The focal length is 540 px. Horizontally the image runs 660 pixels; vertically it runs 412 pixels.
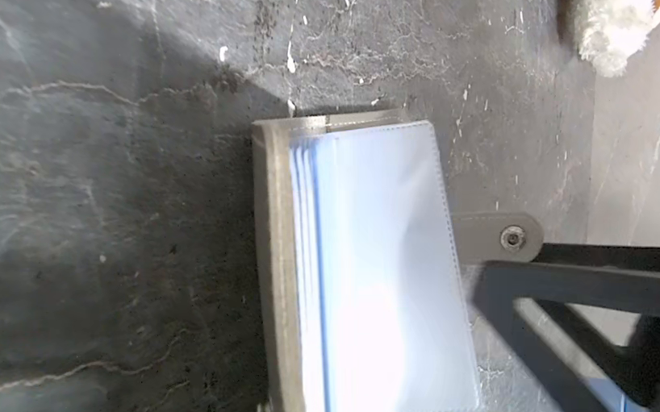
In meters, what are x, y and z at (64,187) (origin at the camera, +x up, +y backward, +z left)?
(0.003, -0.099, 0.050)

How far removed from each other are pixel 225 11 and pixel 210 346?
0.255 ft

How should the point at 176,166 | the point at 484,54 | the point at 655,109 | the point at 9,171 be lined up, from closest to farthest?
the point at 9,171 < the point at 176,166 < the point at 484,54 < the point at 655,109

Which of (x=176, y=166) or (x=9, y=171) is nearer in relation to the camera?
(x=9, y=171)

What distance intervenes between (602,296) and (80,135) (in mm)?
143

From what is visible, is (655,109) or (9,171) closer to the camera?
(9,171)

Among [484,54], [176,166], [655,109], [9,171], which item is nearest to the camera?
[9,171]

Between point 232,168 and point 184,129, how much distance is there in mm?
18

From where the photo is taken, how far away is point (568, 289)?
164 mm

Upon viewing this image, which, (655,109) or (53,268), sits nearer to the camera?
(53,268)

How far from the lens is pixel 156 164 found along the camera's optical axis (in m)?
0.117

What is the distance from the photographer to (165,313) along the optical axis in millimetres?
119

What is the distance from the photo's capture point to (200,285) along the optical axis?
129 millimetres

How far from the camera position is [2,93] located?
0.089m

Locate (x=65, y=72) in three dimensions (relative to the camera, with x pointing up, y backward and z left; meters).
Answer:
(0.023, -0.098, 0.049)

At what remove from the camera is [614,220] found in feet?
2.422

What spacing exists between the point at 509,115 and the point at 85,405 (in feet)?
1.069

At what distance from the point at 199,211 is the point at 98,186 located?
1.10 inches

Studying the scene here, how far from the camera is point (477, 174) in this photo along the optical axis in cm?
31.2

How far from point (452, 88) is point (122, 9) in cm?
19.4

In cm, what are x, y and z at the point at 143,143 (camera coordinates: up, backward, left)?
(1.3, -11.4, 4.0)

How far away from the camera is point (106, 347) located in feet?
0.350

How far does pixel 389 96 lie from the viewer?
0.213 metres
